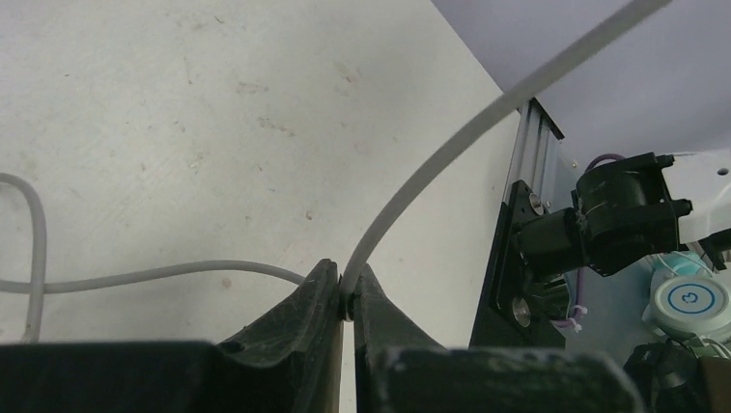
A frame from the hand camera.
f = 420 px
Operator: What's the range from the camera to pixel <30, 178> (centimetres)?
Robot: 18.9
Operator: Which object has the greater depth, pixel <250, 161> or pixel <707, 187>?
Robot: pixel <707, 187>
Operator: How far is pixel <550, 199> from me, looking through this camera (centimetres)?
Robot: 56.9
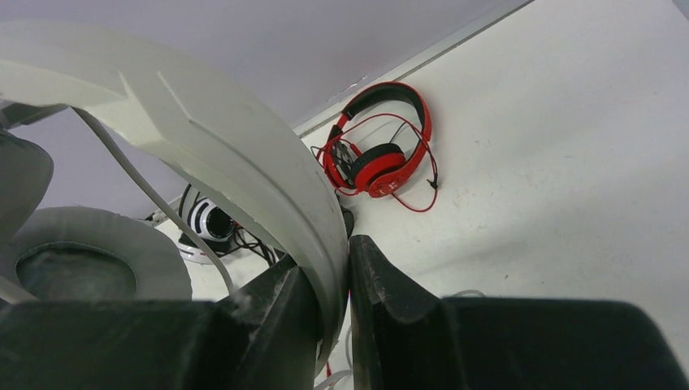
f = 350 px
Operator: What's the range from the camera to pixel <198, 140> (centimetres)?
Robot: 7.8
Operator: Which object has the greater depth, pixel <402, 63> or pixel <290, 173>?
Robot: pixel <402, 63>
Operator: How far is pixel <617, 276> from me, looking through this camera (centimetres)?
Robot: 40.9
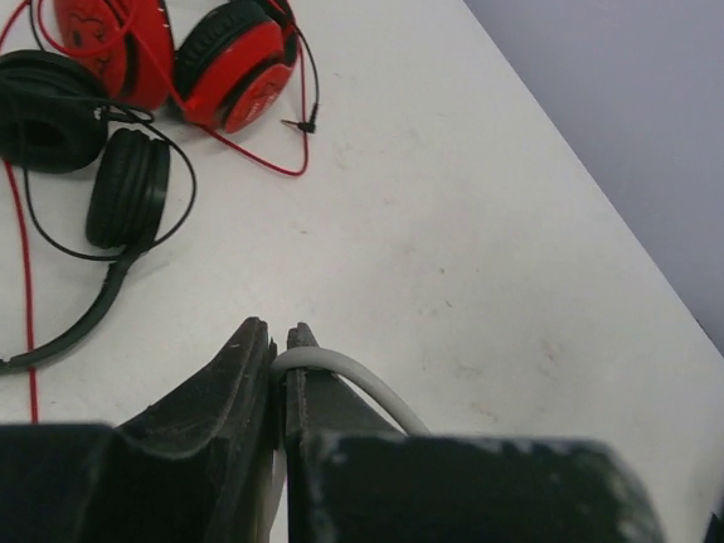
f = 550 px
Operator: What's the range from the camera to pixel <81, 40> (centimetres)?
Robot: 29.5
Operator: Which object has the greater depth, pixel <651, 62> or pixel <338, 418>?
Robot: pixel <651, 62>
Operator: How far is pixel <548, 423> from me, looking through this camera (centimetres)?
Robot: 47.2
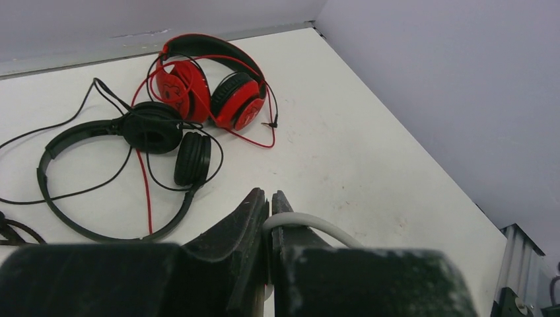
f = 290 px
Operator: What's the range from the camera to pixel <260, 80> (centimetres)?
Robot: 48.6
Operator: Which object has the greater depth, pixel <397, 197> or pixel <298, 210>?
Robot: pixel <397, 197>
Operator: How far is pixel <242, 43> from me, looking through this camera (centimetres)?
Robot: 58.5
